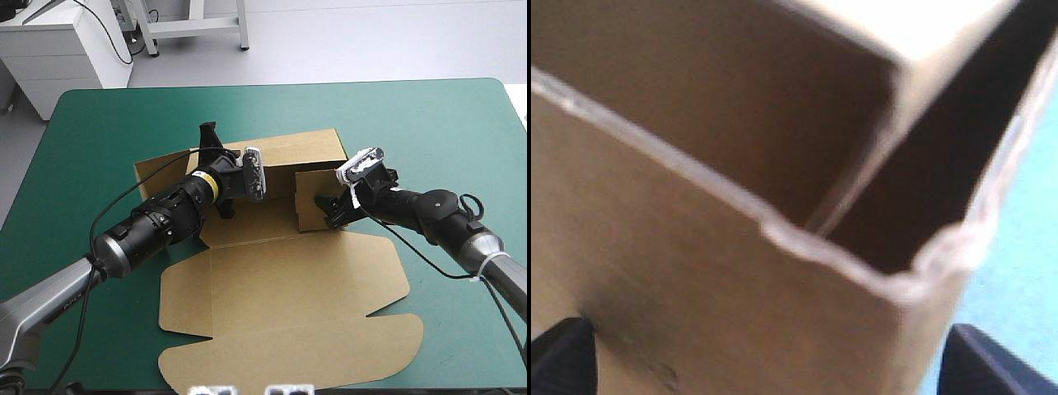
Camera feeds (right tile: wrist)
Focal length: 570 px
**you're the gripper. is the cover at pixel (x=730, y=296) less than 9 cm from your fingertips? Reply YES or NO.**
YES

